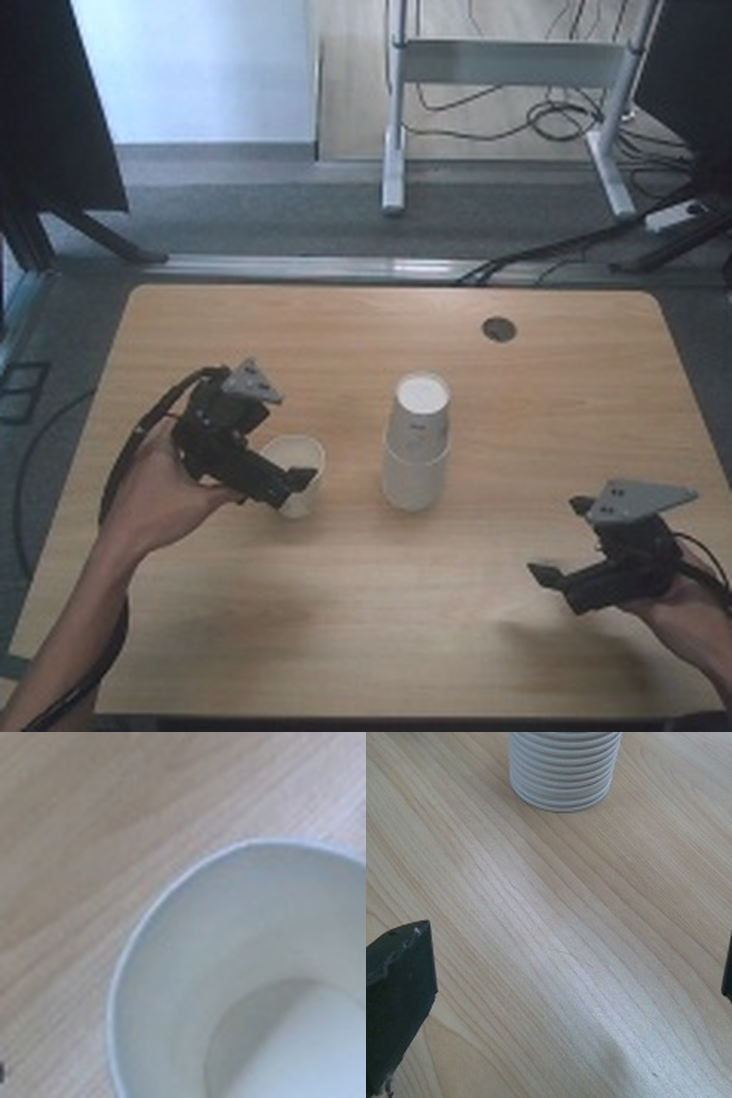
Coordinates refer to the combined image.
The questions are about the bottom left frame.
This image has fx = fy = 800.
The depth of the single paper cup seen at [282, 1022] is 9 inches.
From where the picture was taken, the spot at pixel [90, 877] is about 10 inches away.
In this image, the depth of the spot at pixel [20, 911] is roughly 10 inches.
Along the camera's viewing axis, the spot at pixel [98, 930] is 10 inches out.
